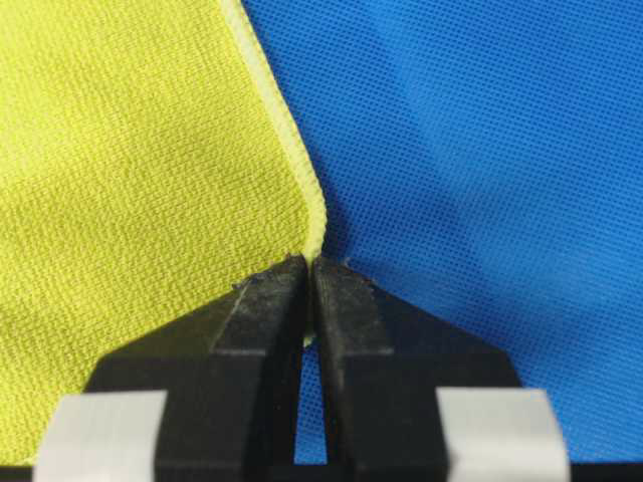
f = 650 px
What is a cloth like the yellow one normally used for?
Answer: wiping or drying things
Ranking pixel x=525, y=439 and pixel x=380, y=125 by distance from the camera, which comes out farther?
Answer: pixel x=380, y=125
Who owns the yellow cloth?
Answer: I can't tell from the photo who owns the yellow cloth.
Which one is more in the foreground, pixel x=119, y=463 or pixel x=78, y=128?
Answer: pixel x=119, y=463
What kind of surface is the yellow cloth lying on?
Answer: It is lying on a blue surface with a woven, fabric-like texture.
